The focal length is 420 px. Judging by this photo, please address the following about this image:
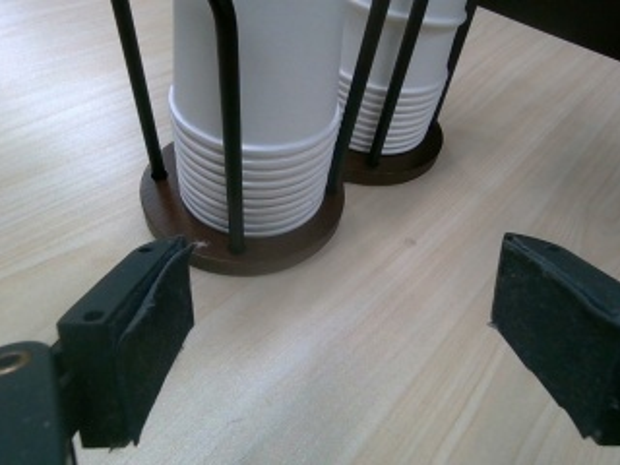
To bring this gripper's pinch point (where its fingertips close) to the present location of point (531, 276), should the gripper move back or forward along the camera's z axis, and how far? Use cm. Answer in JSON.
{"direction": "back", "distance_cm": 2.8}

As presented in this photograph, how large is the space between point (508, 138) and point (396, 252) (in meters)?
0.159

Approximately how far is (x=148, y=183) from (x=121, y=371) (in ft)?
0.544

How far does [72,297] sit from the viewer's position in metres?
0.177

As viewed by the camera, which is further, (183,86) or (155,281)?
(183,86)

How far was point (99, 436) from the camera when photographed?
67mm

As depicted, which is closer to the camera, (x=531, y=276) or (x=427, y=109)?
(x=531, y=276)

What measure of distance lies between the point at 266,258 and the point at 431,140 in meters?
0.146

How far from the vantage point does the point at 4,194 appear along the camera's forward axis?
210 mm

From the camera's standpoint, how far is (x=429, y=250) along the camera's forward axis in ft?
0.736

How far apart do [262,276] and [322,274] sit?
2.9 centimetres

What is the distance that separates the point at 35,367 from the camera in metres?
0.059

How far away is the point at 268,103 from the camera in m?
0.150

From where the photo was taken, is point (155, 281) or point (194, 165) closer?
point (155, 281)

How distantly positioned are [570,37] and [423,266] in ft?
1.439

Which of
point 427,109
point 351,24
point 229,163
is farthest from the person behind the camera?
point 427,109

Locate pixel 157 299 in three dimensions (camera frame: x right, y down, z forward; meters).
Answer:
(-0.028, 0.012, 0.077)

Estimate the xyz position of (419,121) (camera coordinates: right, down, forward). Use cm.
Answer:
(6.4, -6.5, 24.6)

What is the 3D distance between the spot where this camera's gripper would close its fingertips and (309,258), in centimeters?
9.7

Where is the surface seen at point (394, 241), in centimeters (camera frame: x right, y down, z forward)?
(4.5, 0.5, 22.5)

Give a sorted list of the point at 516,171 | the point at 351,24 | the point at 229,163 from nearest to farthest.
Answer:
the point at 229,163, the point at 351,24, the point at 516,171

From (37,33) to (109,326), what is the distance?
1.202 ft

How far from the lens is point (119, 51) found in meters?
0.323

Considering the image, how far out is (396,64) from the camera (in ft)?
0.672

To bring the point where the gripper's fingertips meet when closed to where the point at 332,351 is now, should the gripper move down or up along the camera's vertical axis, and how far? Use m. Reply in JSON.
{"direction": "down", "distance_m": 0.044}

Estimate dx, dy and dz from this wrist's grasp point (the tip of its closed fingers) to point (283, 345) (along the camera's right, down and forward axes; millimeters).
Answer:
(-19, 41, 63)

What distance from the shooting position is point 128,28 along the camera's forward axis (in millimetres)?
162
